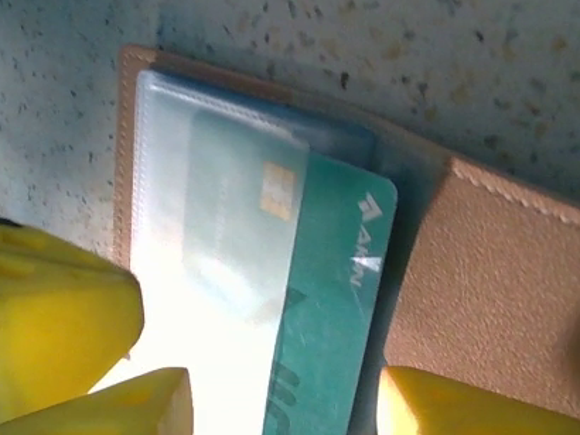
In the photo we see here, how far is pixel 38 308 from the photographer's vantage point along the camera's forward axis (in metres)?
0.100

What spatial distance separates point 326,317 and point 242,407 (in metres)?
0.041

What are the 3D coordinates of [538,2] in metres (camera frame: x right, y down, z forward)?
(0.041, -0.035, 0.089)

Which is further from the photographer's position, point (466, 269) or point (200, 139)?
point (200, 139)

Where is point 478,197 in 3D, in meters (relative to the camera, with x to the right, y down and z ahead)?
(0.031, -0.003, 0.092)

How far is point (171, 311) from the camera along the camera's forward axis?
150 mm

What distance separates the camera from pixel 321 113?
116 mm

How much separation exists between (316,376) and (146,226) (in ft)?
0.204

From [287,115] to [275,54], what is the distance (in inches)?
0.86

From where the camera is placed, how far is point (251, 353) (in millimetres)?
132

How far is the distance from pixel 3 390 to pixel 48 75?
126mm

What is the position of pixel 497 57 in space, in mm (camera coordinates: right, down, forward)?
(36, -28, 96)

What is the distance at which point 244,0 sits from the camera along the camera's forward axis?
12.7 cm

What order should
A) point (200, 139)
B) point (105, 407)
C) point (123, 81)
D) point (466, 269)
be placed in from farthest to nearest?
point (123, 81) → point (200, 139) → point (466, 269) → point (105, 407)

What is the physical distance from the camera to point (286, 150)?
0.111 m

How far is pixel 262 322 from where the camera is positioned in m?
0.127

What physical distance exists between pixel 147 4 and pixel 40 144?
84 mm

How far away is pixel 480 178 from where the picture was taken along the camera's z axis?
9.1 cm

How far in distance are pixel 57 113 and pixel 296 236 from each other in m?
0.120

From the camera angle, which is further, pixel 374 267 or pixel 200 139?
pixel 200 139

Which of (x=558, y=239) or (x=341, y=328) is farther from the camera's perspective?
(x=341, y=328)

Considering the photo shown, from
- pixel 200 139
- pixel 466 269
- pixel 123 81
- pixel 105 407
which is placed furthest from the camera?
pixel 123 81

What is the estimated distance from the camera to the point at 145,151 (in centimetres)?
14.3
